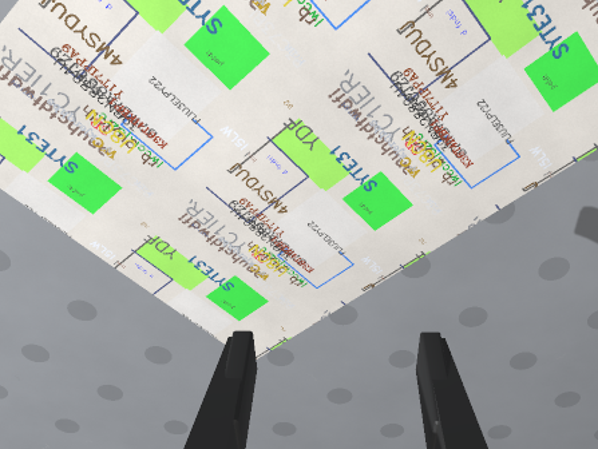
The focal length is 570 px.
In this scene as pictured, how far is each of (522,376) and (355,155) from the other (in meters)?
0.19

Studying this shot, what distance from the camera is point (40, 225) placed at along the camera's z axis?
0.30 meters

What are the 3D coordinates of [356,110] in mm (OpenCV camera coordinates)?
(26, -50, 250)

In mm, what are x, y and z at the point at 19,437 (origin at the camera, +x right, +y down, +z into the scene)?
(-196, 150, 412)

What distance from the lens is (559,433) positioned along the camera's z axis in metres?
0.39

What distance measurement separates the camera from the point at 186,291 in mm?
320

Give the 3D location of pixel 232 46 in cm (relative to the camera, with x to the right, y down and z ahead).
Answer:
(-2.7, -7.3, 23.7)

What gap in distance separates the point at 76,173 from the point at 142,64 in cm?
6.7

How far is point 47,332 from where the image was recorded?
0.34 meters

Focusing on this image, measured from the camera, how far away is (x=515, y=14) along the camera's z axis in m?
0.22

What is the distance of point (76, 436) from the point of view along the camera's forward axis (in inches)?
16.08

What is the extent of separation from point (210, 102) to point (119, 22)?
4.7 centimetres

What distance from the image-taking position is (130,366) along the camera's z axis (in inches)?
14.22

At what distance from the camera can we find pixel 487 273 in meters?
0.30

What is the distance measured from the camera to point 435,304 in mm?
317

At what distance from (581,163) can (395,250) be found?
0.324 ft
